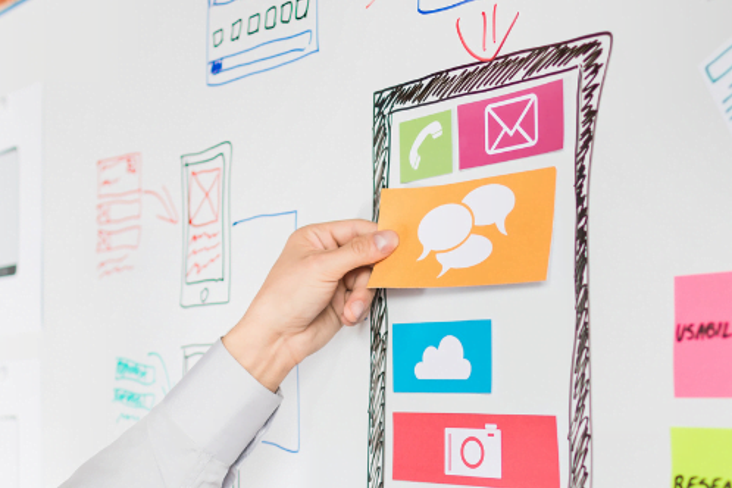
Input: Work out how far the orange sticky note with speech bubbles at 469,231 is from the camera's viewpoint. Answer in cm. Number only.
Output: 71.3
